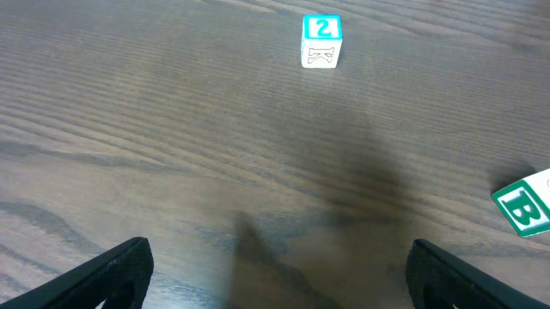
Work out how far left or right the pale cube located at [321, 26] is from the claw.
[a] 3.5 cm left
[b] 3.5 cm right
[b]
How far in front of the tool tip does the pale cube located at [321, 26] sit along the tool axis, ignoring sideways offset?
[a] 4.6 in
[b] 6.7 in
[b]
